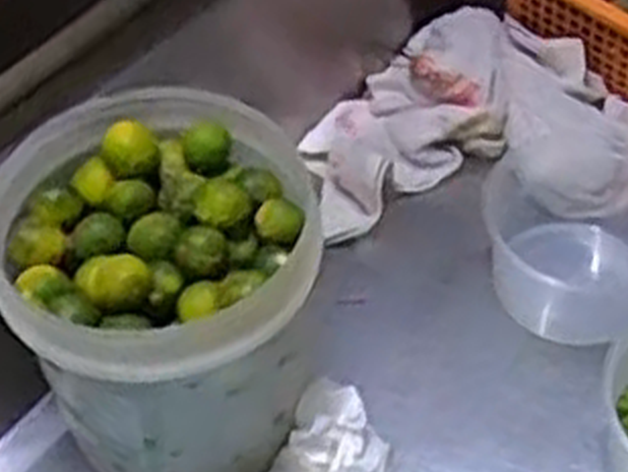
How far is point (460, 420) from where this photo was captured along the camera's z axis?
0.634m

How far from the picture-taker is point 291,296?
1.669ft

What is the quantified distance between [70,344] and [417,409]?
0.708ft

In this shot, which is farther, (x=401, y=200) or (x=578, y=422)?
(x=401, y=200)

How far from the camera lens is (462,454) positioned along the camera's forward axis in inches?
24.49

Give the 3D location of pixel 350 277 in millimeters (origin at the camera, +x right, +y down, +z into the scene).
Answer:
(22, 24, 699)

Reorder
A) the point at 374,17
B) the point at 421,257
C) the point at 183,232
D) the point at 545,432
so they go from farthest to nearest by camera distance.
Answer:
the point at 374,17, the point at 421,257, the point at 545,432, the point at 183,232

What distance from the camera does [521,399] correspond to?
644 millimetres

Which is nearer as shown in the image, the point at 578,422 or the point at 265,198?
the point at 265,198

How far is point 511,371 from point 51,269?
0.864 ft

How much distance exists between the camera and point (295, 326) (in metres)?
0.665

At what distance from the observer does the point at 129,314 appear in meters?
0.506

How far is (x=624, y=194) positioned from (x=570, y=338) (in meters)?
0.097

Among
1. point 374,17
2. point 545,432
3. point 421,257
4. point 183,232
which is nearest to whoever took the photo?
point 183,232

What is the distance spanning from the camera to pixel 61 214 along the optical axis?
54.8 cm

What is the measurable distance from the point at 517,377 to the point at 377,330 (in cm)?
8.2

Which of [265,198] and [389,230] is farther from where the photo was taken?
[389,230]

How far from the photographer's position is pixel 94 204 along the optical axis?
0.556 meters

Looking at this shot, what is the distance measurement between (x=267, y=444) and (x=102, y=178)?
148 millimetres

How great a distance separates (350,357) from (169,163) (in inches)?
6.22

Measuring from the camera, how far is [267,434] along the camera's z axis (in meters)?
0.578

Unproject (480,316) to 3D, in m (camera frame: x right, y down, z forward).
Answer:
(0.095, 0.046, 0.675)

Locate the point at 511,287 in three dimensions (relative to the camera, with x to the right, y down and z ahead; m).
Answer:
(0.113, 0.030, 0.677)
